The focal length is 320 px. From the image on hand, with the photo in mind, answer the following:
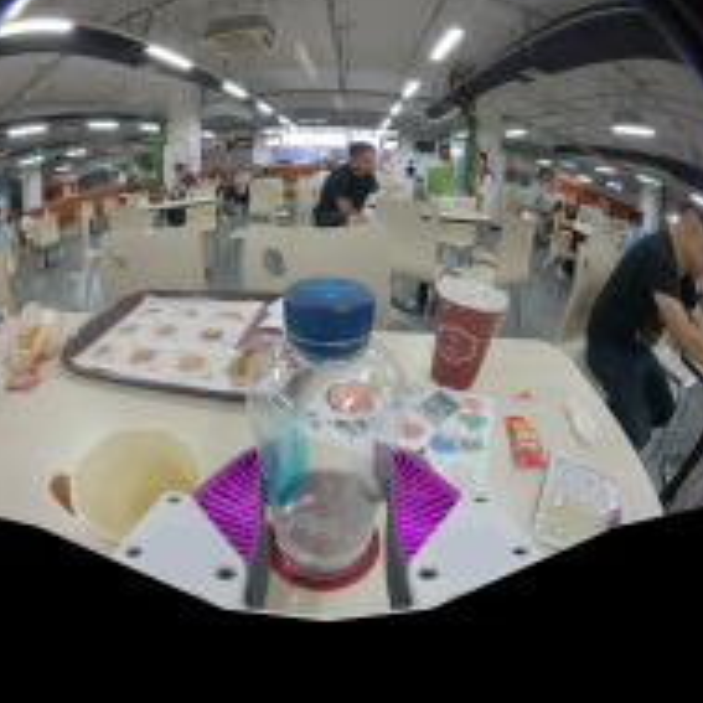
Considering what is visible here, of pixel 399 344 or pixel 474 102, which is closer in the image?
pixel 399 344

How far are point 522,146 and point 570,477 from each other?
314.51 inches

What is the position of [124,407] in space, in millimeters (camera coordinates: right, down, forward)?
(-276, 75, 324)

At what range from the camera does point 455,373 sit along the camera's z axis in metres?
0.40

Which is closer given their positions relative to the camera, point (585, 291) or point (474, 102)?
point (585, 291)

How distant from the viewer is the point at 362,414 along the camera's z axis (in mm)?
91

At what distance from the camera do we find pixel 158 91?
372.8 cm

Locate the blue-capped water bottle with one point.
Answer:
[325, 433]

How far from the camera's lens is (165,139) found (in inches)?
175.47

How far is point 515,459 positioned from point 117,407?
46.5cm

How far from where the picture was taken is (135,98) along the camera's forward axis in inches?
145.27

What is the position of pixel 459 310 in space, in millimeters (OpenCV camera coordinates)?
(123, -45, 353)

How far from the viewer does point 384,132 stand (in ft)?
20.00

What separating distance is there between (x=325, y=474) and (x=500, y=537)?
6.1cm

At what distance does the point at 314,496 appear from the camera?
0.364 feet

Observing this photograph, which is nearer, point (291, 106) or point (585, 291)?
point (585, 291)

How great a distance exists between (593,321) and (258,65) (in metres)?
5.92

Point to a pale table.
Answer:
(24, 433)

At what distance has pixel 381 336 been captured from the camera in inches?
20.43
